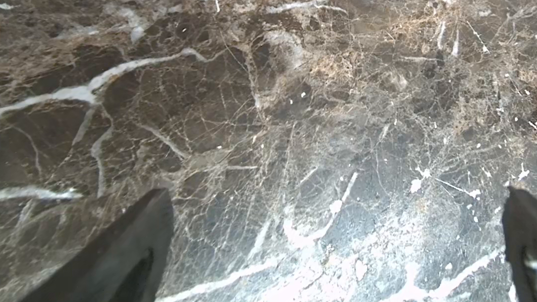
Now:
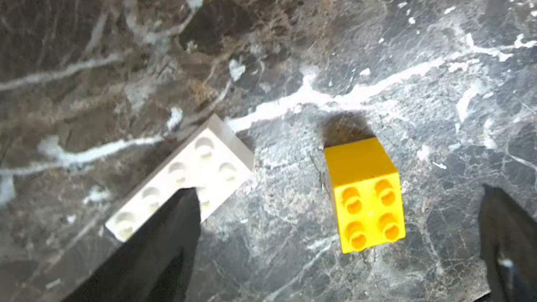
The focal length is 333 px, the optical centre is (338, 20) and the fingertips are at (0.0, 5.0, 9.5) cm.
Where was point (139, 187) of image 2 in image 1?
out of view
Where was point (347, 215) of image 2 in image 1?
out of view
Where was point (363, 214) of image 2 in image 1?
out of view
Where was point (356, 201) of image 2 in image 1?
out of view
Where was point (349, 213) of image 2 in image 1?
out of view
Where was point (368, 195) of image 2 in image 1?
out of view
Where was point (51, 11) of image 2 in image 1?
[227, 219]
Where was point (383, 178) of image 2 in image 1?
out of view
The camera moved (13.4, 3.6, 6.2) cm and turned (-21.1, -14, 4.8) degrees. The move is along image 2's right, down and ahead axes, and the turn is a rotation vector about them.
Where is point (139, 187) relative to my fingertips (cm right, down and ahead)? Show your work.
In image 1: out of view, so can't triangulate
Depth by eye ≈ 16.7 cm
Right of the camera ≈ -10.0 cm
Down from the camera ≈ 7.9 cm
From the fingertips = (right, down, depth) - fingertips = (-10.0, 7.9, 16.7) - (0.0, 5.0, 9.5) = (-10.0, 2.9, 7.2) cm
If I closed now, would that point be between the fingertips? no
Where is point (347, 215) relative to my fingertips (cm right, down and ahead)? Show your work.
In image 1: out of view, so can't triangulate
Depth by eye ≈ 15.4 cm
Right of the camera ≈ 0.4 cm
Down from the camera ≈ 8.5 cm
From the fingertips = (right, down, depth) - fingertips = (0.4, 8.5, 15.4) - (0.0, 5.0, 9.5) = (0.4, 3.5, 5.9) cm
If I closed now, would that point be between the fingertips? no
